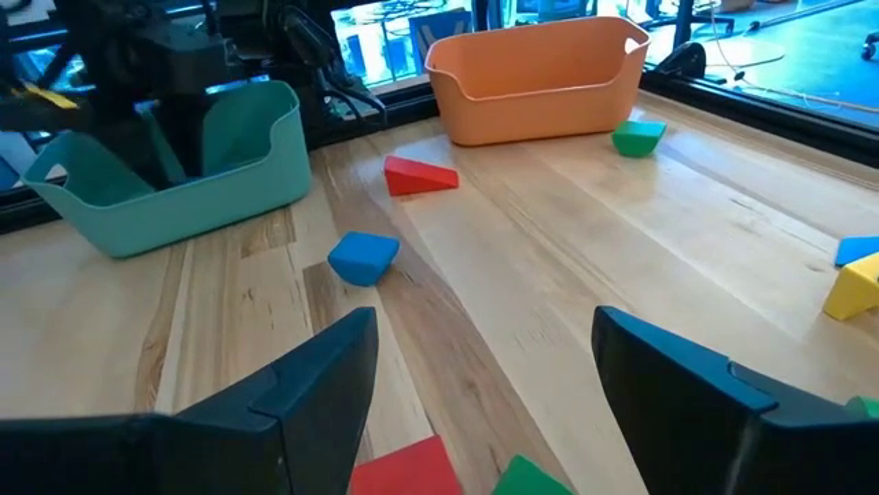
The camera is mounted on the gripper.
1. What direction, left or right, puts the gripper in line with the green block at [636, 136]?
right
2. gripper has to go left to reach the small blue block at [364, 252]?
yes
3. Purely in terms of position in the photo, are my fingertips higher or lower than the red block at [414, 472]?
higher
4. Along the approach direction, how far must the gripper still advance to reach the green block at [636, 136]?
about 285 mm
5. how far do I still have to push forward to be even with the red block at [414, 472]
about 34 mm
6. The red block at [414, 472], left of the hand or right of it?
left
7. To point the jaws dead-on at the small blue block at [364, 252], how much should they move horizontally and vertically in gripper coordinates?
left 65 mm and down 48 mm
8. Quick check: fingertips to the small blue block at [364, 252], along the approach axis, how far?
about 174 mm
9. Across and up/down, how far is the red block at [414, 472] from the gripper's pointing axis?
left 24 mm and down 84 mm
